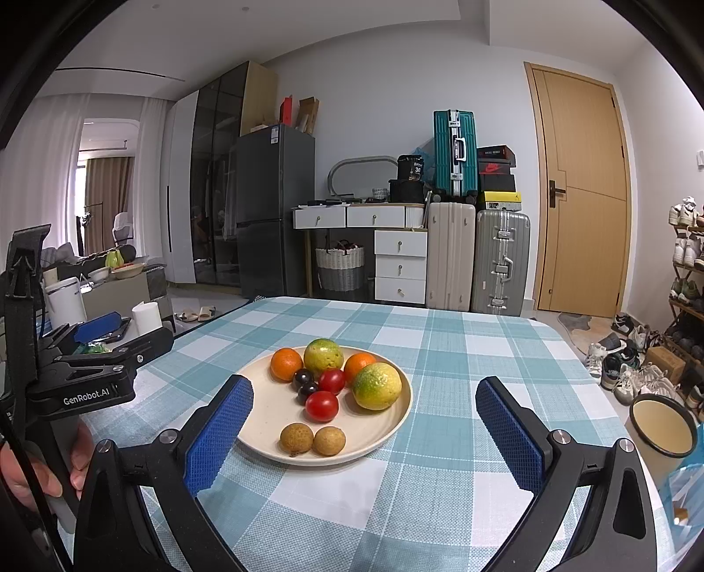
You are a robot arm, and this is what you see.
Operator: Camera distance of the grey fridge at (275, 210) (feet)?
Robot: 7.8 feet
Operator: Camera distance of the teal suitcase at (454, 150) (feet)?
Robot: 5.7 feet
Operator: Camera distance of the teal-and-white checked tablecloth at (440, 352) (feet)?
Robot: 1.3 feet
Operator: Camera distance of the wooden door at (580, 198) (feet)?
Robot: 5.9 feet
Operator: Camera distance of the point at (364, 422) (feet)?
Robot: 0.8 feet
